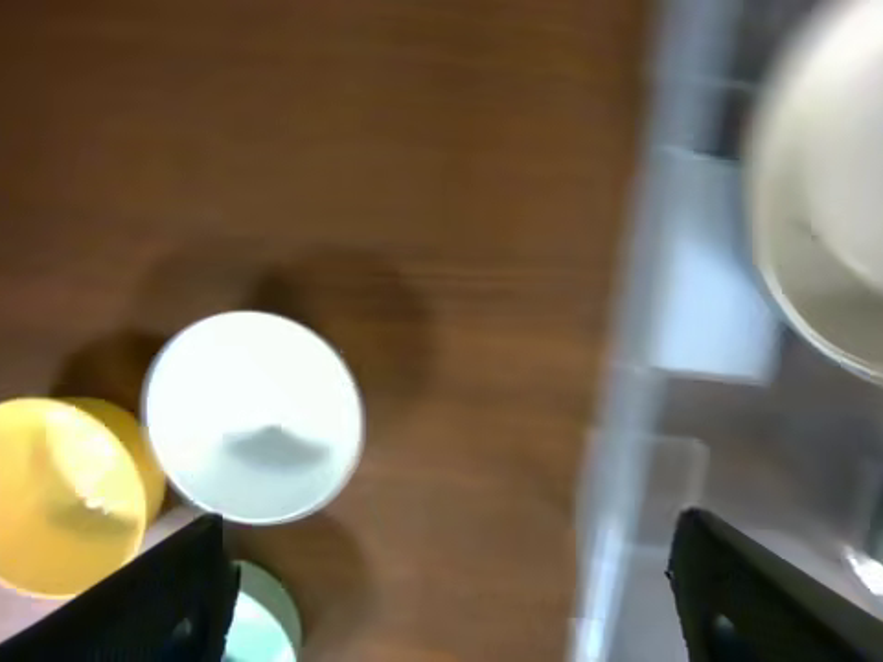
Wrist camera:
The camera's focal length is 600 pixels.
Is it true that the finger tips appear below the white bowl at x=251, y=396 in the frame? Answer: Yes.
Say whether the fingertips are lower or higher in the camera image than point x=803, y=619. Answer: Higher.
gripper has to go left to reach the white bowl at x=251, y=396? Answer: Yes.
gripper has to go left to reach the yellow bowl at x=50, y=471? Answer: Yes.
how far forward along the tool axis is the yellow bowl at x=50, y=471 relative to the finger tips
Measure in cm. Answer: Approximately 22.9 centimetres.
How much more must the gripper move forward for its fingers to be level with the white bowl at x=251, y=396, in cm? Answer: Approximately 24.0 centimetres.
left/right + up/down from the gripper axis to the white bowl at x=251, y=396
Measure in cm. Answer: 12.8 centimetres to the left, 12.4 centimetres down.
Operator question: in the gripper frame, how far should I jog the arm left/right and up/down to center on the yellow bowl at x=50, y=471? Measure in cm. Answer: 26.1 centimetres to the left, 17.4 centimetres down.
